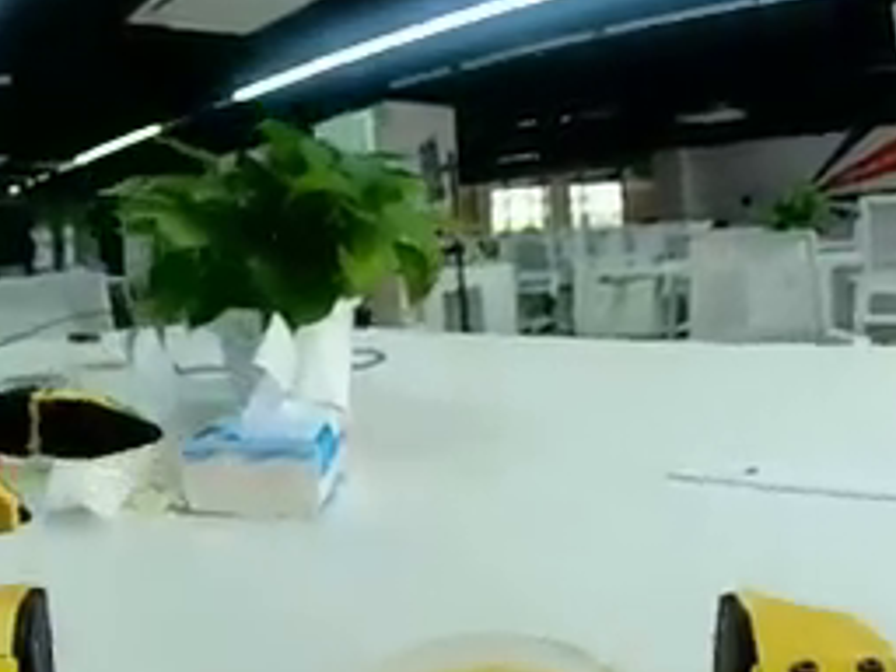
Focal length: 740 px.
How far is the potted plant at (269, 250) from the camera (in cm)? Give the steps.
Real span ≈ 24.6 cm
Endpoints: (231, 365), (308, 136)
Span in pixels = √((308 - 231)² + (365 - 136)²) = 242 px
Depth = focal length × real span / span in pixels = 740 × 24.6 / 242 = 75.2 cm
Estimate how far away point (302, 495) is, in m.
0.49
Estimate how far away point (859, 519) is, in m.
0.37
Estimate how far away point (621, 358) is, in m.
1.02
